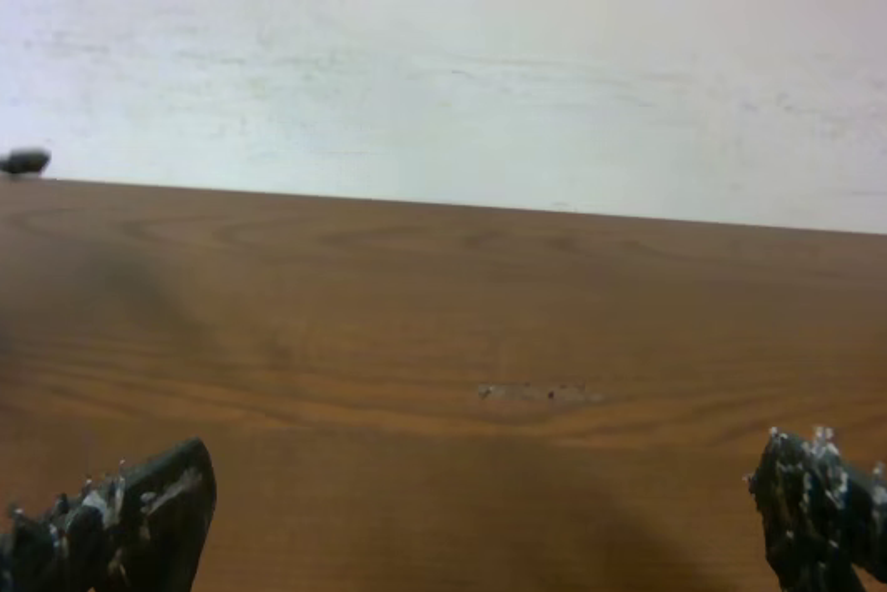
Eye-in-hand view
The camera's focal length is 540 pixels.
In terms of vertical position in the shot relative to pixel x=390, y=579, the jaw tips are further up.
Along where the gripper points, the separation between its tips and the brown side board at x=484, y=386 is 9.3 in.
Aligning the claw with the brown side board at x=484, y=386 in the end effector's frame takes 0.2 in to the right and 5.3 in down.
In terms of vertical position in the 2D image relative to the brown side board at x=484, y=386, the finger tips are further down.
